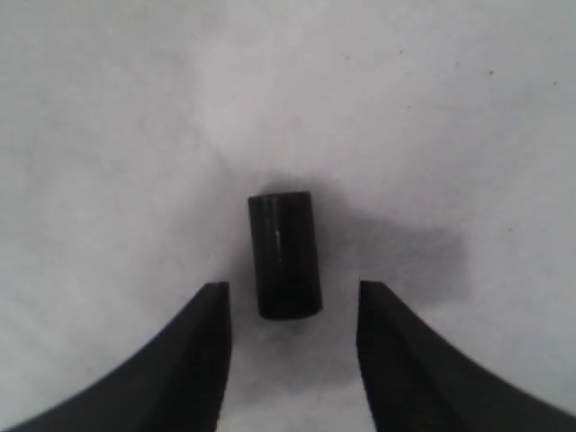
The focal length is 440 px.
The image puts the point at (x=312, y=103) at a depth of 12.8cm.
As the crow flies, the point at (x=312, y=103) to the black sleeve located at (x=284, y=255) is 4.6cm.
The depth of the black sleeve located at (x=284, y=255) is 11.1cm.
